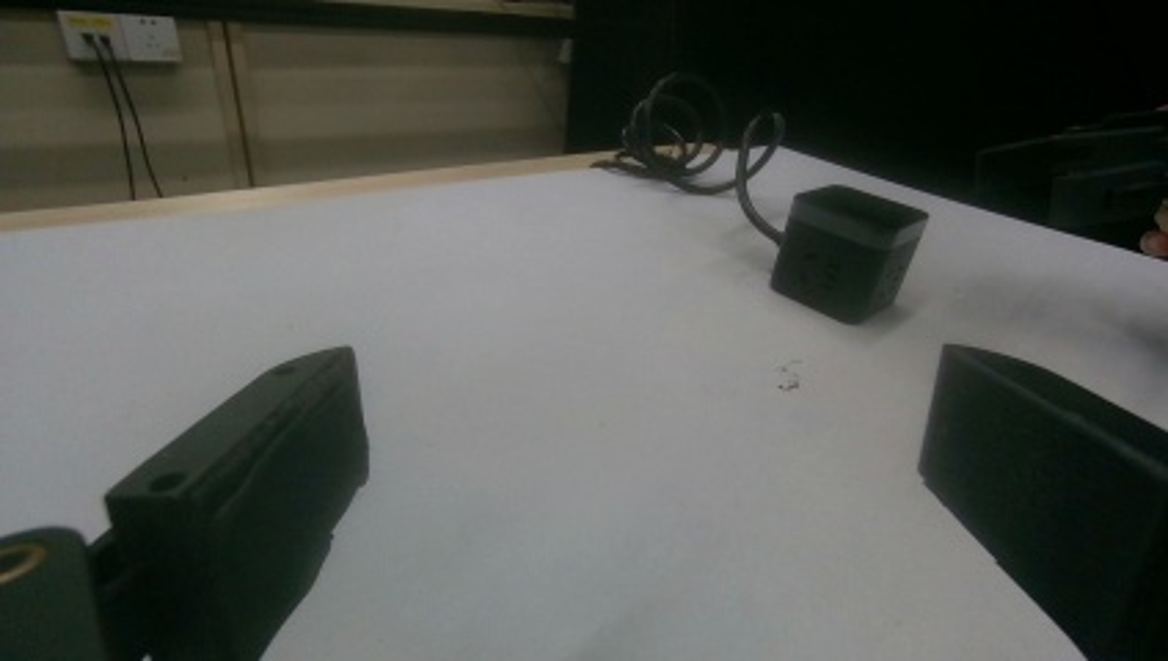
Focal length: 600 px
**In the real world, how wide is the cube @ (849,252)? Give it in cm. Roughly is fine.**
7 cm

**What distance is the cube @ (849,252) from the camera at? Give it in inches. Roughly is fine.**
12 in

